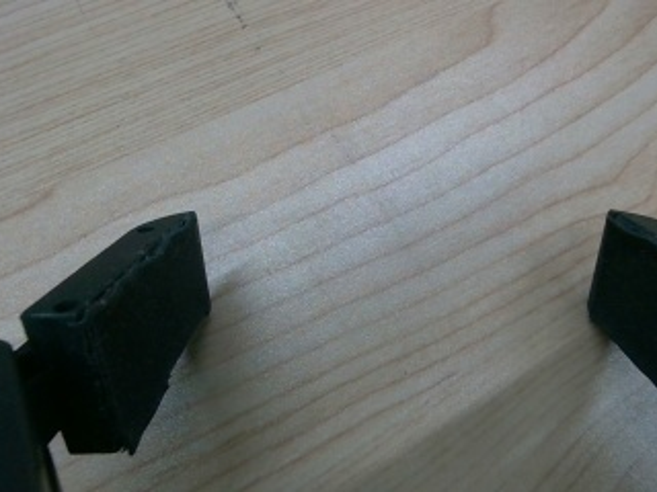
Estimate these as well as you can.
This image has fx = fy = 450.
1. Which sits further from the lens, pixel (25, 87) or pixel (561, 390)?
pixel (25, 87)
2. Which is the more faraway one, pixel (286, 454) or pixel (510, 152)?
pixel (510, 152)
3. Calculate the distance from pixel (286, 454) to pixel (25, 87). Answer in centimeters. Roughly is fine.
12 cm
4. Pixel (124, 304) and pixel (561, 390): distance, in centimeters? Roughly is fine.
8 cm
